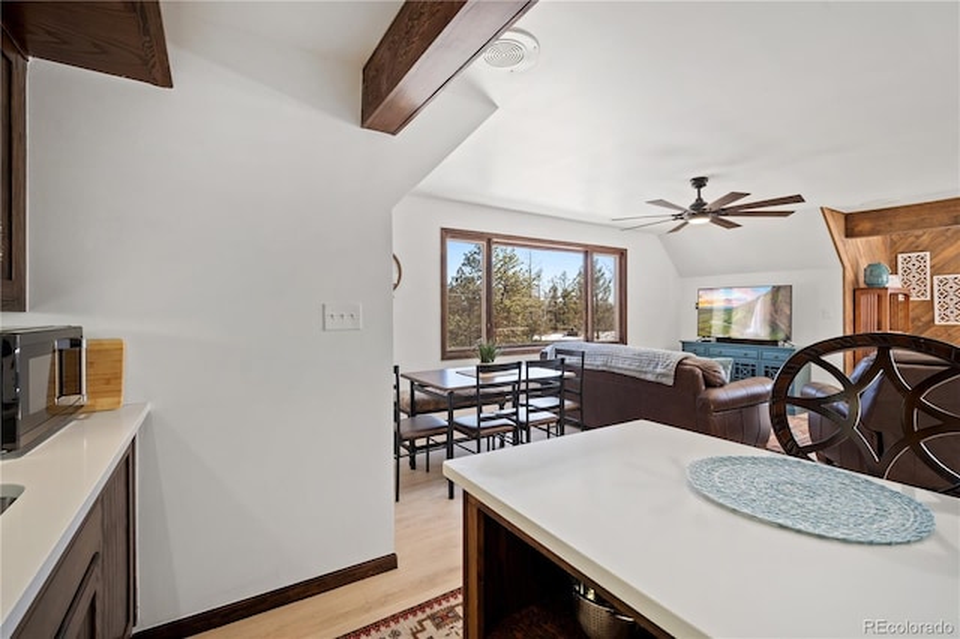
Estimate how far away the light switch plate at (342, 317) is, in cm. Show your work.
Opposite edges: (321, 316), (362, 316)
Actual size ≈ 17.7 cm
Apparent size = 362 - 321 = 41 px
Focal length ≈ 460 px
Depth = focal length × actual size / apparent size = 460 × 17.7 / 41 = 198.6 cm
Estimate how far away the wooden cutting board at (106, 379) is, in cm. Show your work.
Opposite edges: (105, 338), (102, 411)
Actual size ≈ 24.7 cm
Apparent size = √((105 - 102)² + (411 - 338)²) = 73 px
Depth = focal length × actual size / apparent size = 460 × 24.7 / 73 = 155.6 cm
